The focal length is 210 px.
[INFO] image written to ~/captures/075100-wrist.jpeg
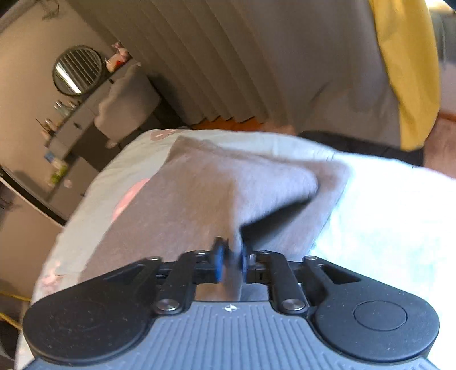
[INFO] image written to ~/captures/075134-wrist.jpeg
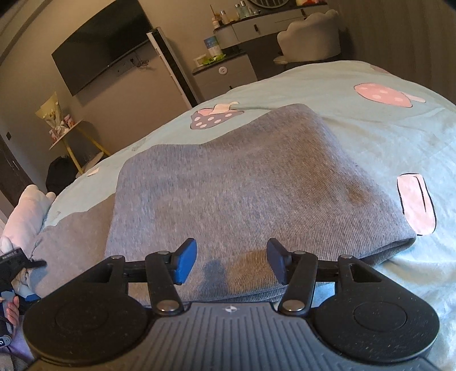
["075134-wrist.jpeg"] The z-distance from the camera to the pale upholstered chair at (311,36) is 932 millimetres.
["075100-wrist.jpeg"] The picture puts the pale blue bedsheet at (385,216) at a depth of 135 millimetres.
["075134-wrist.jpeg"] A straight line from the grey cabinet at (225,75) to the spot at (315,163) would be 1320 millimetres long.
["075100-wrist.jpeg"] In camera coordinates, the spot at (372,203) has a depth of 147 millimetres.
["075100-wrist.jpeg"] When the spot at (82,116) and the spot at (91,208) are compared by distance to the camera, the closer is the spot at (91,208).
